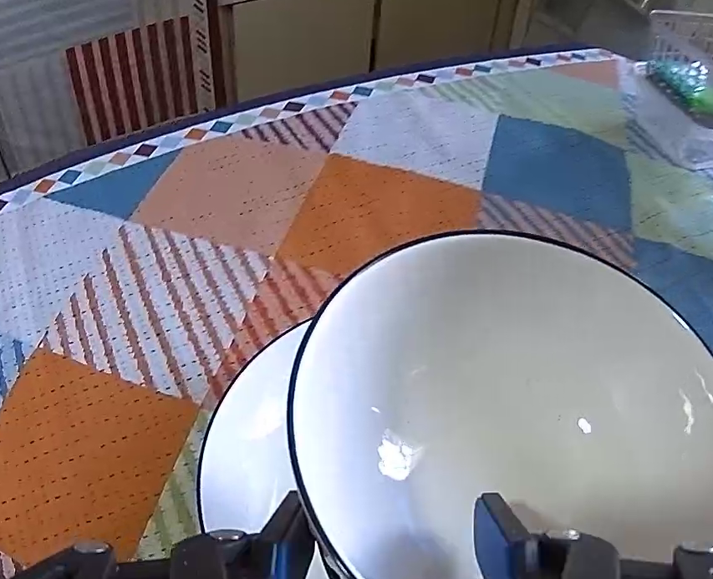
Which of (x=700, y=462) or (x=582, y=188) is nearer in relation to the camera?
(x=700, y=462)

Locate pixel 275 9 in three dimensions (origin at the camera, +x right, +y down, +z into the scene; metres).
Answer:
(-0.169, -0.574, 1.176)

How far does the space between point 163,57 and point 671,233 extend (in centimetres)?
101.9

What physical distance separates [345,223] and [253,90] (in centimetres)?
96.7

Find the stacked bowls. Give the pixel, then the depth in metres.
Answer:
[518, 432], 0.159 metres

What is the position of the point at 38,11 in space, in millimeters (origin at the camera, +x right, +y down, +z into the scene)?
(-568, -511, 931)

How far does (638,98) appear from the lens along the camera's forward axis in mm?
529

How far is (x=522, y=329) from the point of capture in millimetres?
163

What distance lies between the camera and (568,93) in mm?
577

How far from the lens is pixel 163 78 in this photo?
3.825ft

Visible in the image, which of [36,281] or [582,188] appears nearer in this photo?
[36,281]

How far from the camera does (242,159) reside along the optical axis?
0.48m

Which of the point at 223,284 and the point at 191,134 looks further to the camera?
the point at 191,134

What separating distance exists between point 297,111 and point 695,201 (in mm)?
350

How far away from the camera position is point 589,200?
46.2 centimetres

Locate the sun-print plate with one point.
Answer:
(251,449)

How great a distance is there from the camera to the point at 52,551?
0.27m

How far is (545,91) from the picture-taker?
22.63 inches

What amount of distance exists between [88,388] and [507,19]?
55.94 inches
